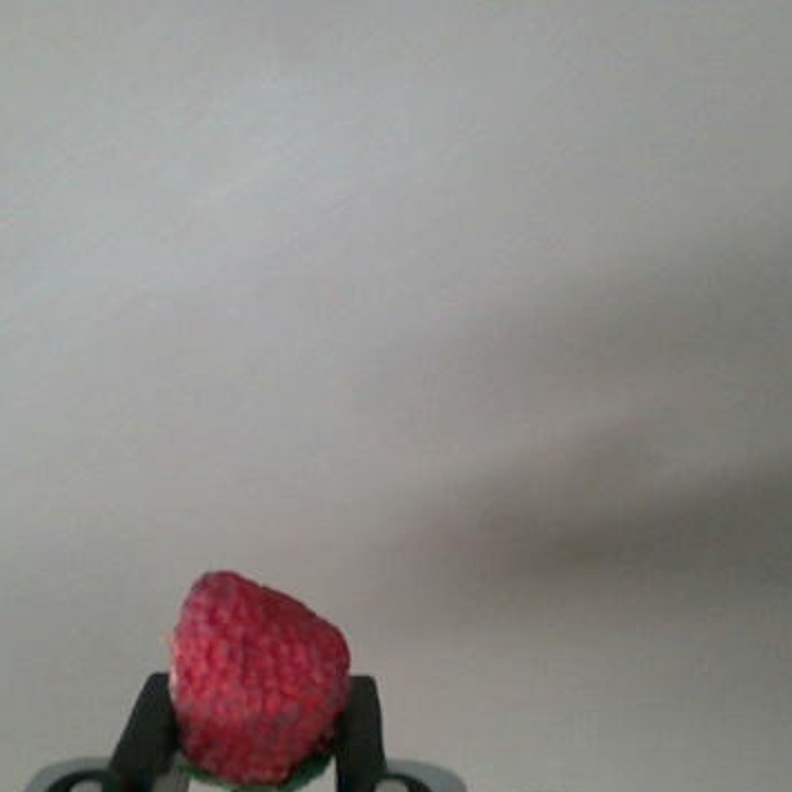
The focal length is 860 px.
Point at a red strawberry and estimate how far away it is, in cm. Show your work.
Pixel: (259, 686)
Endpoints: (215, 776), (287, 596)
Span in pixels = sqrt((287 - 215)^2 + (776 - 596)^2) = 194 px
Actual span: about 3.2 cm
Depth = focal length * actual span / span in pixels = 860 * 3.2 / 194 = 14.2 cm
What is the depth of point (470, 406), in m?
0.263
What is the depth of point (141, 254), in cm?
27.8
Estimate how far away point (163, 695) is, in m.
0.148
